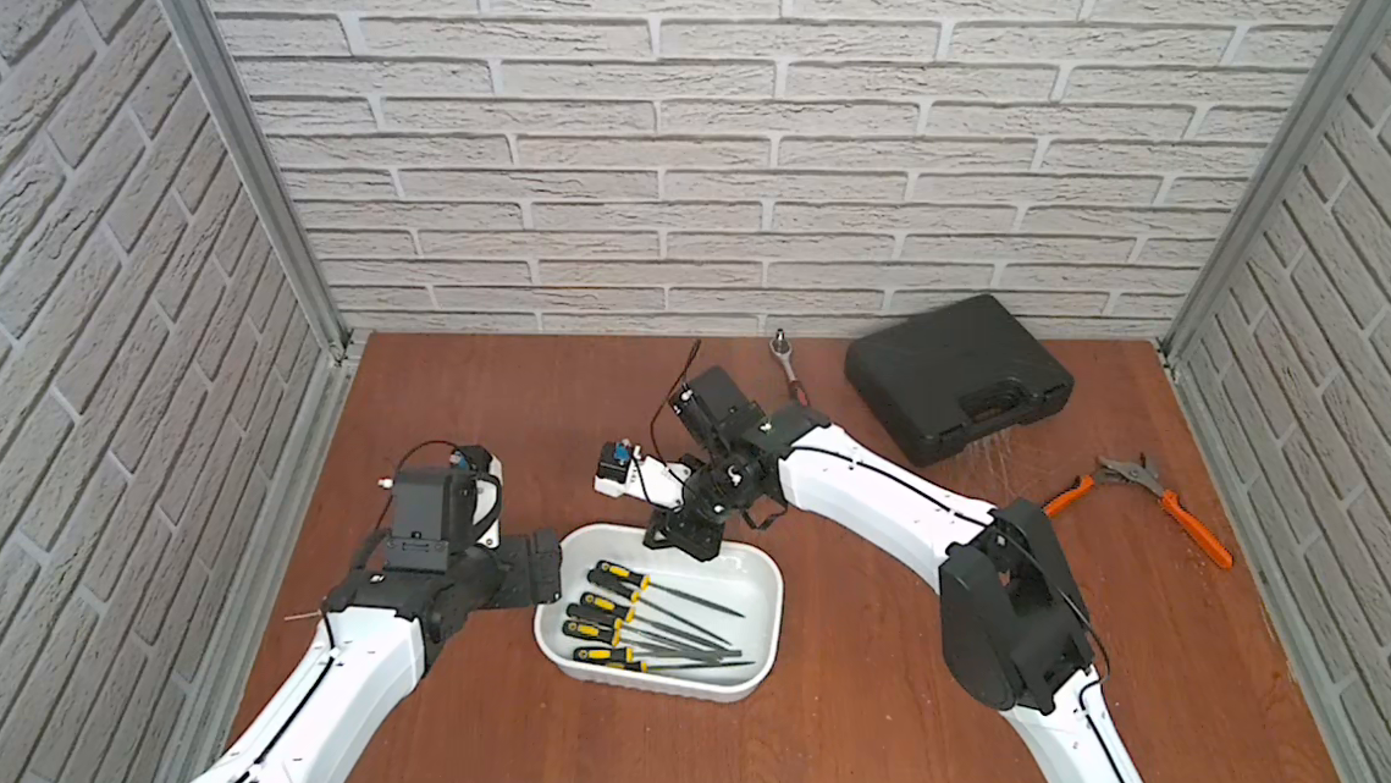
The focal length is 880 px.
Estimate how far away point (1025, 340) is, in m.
1.161
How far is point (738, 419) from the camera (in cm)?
81.5
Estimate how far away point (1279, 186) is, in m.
1.033
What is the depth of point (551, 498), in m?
1.057
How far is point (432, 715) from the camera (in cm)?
90.1
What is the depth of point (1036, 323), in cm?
124.8
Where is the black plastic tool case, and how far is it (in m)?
(940, 382), 1.139 m
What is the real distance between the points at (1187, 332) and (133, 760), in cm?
135.1
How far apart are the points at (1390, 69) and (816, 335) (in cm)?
68.7
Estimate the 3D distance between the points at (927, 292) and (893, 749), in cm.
61.7
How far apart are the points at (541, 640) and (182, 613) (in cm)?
39.1
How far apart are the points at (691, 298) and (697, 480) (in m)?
0.423
